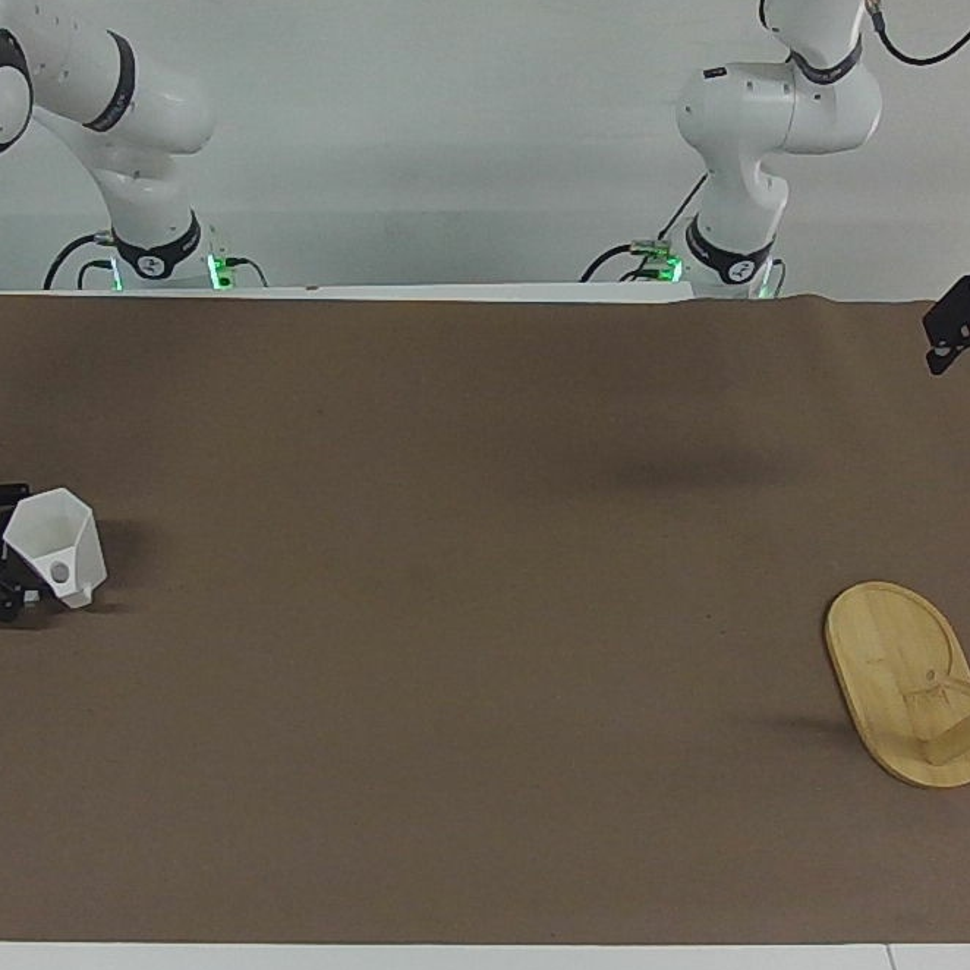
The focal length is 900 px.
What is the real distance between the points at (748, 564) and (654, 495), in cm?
13.2
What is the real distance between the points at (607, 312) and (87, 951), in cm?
95.3
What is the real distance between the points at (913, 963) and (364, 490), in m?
0.70
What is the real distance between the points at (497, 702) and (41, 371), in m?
0.72
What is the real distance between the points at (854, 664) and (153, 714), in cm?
71.3
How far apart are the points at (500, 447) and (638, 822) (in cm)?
45.5
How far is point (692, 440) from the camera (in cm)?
111.4
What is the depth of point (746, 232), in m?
1.25
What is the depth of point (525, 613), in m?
0.97
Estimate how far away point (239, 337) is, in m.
1.20
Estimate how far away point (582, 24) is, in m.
1.56
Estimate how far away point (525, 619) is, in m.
0.97
